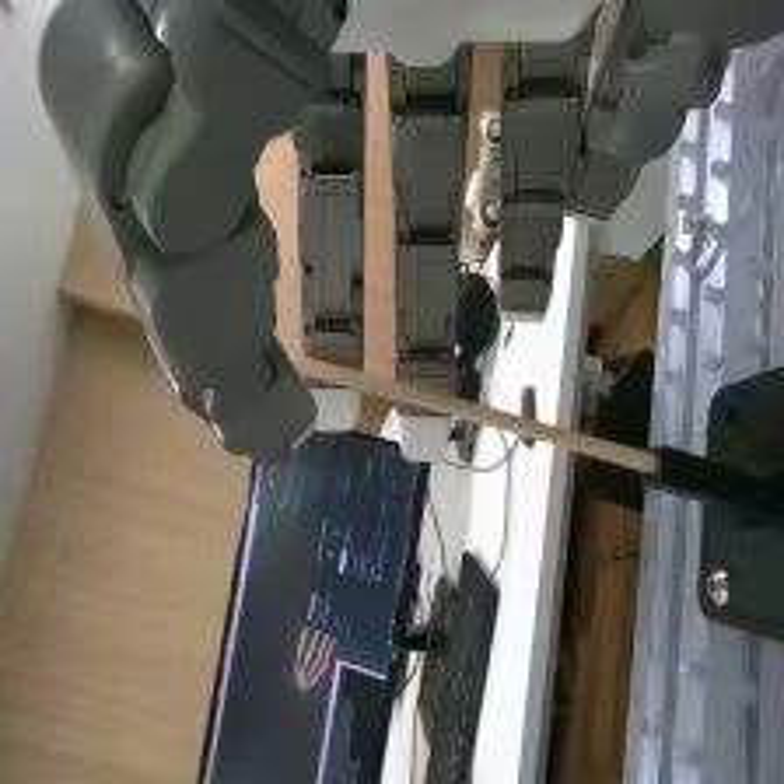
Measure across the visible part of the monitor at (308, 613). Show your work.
Physical size ≈ 31.0 cm
Opposite edges: (234, 600), (403, 630)
Size in the image = √((403 - 234)² + (630 - 600)²) = 172 px
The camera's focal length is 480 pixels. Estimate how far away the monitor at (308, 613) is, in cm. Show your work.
Depth = focal length × physical size / size in the image = 480 × 31.0 / 172 = 86.5 cm
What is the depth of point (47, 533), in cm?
238.7
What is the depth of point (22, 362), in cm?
225.8
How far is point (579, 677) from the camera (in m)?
1.64
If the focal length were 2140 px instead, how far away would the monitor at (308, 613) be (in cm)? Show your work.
Depth = focal length × physical size / size in the image = 2140 × 31.0 / 172 = 385.7 cm
